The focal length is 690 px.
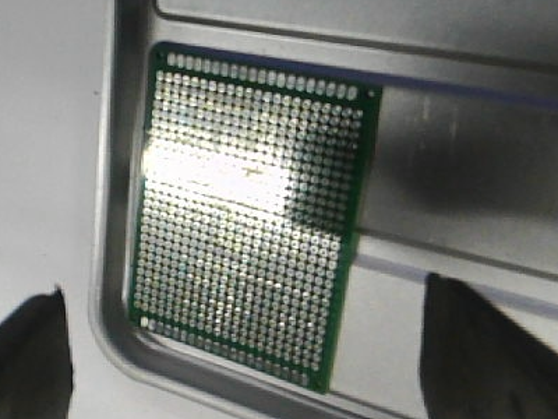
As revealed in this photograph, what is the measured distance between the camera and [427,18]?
150 millimetres

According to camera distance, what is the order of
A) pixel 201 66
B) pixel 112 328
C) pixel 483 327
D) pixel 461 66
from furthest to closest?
pixel 112 328 → pixel 201 66 → pixel 461 66 → pixel 483 327

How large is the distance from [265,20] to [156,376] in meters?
0.102

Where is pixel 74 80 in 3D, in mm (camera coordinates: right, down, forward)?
(-58, -37, 191)

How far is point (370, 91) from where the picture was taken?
15.8cm

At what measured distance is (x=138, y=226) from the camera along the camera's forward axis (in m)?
0.191

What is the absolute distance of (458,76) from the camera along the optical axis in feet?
0.495

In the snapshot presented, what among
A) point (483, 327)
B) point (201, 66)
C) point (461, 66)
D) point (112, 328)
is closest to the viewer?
point (483, 327)

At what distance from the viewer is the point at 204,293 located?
0.617 feet

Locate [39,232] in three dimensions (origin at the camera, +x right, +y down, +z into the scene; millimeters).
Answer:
(-74, 7, 209)

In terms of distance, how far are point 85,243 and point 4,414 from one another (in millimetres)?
118

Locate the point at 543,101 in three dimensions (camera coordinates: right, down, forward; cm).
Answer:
(5.5, -2.3, 14.6)

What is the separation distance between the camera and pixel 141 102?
0.592 ft

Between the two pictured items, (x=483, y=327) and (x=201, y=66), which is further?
(x=201, y=66)

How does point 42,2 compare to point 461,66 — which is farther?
point 42,2

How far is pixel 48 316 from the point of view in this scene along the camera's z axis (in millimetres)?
102

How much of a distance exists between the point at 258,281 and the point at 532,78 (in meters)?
0.082

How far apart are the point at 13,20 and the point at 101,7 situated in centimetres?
3.1

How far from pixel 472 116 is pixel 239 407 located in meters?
0.096

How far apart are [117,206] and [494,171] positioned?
9.9 cm

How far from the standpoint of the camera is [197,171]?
0.179 metres

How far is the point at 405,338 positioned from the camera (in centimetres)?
17.1

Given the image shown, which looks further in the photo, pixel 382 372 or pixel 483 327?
pixel 382 372
